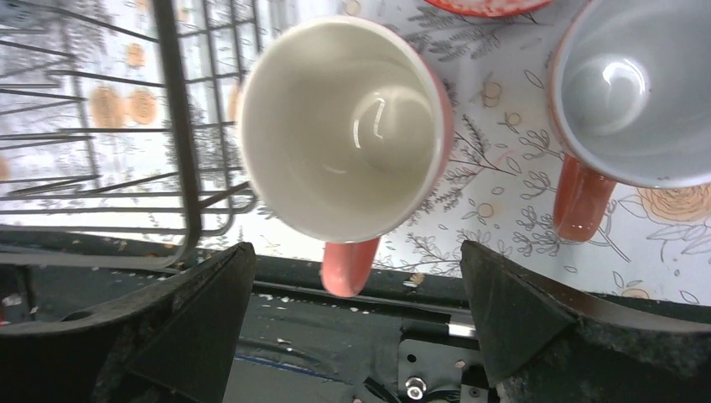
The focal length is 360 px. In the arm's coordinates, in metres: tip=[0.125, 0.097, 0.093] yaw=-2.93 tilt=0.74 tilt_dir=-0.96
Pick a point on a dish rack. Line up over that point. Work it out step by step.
Dish rack: pixel (85, 105)
Spot straight below the gripper: (361, 245)
Offset right in the image ≈ -0.285 m
Offset up in the image ≈ 0.070 m
Image right, in the arm's axes = (cos(yaw), sin(yaw)) = (cos(-2.93), sin(-2.93)) = (-0.978, -0.210)
Image up, in the arm's axes = (-sin(yaw), cos(yaw)) = (0.210, -0.978)
Move = offset right · image right + offset up · image up = -0.285 · (-0.978, -0.210) + 0.070 · (0.210, -0.978) = (0.293, -0.009) m
New position = tip + move = (0.125, 0.097) + (0.293, -0.009) = (0.418, 0.088) m
Length of the move = √(0.293² + (-0.009)²) = 0.293 m
Lined up before the move (within 0.02 m)? 0.293 ≥ 0.02, so no
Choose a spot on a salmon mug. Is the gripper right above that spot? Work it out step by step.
Salmon mug: pixel (630, 87)
Spot straight below the gripper: (361, 245)
Offset right in the image ≈ 0.114 m
Offset up in the image ≈ 0.069 m
Image right, in the arm's axes = (cos(yaw), sin(yaw)) = (cos(-2.93), sin(-2.93)) = (-0.978, -0.210)
Image up, in the arm's axes = (-sin(yaw), cos(yaw)) = (0.210, -0.978)
Move = offset right · image right + offset up · image up = 0.114 · (-0.978, -0.210) + 0.069 · (0.210, -0.978) = (-0.097, -0.091) m
New position = tip + move = (0.125, 0.097) + (-0.097, -0.091) = (0.028, 0.006) m
Length of the move = √((-0.097)² + (-0.091)²) = 0.133 m
Lined up (within 0.02 m)? 0.133 ≥ 0.02, so no
